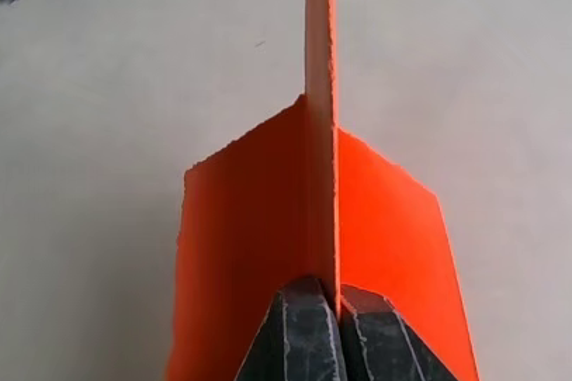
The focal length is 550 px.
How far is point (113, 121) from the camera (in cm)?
16.4
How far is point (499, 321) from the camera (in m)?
0.132
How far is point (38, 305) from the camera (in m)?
0.143
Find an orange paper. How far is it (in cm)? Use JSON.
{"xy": [262, 212], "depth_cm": 12.2}
